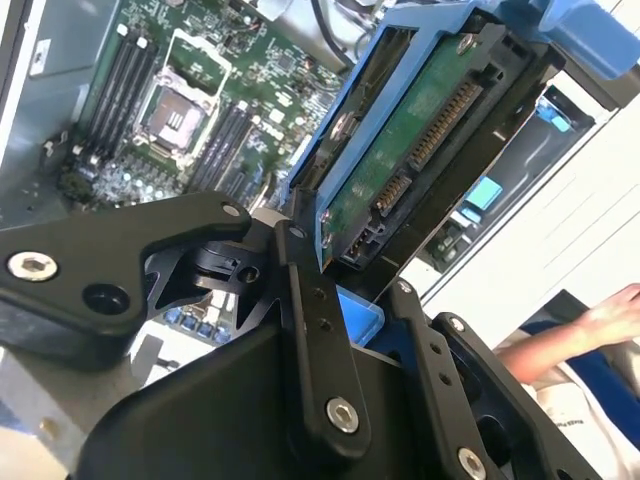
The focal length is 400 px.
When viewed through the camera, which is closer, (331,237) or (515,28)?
(515,28)

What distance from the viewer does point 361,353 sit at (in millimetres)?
93

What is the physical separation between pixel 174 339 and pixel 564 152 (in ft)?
1.839

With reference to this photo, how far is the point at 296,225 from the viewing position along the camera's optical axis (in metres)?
0.119

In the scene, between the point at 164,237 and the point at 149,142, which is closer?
the point at 164,237

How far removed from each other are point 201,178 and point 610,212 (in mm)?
578

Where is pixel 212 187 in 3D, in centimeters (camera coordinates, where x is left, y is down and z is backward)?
(13.5, -6.5, -50.8)

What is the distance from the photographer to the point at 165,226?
0.089 meters

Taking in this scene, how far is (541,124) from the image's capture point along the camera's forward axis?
0.370m

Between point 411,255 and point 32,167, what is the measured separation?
0.447 meters

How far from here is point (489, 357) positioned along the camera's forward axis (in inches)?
4.30

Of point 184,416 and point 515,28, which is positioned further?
point 515,28

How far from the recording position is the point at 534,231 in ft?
1.903

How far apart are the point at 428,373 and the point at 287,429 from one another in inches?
1.41

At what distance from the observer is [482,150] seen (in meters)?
0.103

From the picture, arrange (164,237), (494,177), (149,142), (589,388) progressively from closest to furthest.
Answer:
(164,237)
(494,177)
(149,142)
(589,388)

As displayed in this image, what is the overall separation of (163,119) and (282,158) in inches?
5.80

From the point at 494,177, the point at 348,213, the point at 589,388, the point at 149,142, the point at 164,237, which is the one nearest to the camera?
the point at 164,237

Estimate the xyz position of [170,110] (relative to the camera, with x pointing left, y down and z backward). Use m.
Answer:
(0.173, -0.150, -0.463)

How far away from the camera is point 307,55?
44.1 cm

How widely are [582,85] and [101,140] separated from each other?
19.67 inches

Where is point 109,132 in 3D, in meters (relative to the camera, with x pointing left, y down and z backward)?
(0.251, -0.127, -0.473)

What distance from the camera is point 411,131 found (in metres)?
0.114
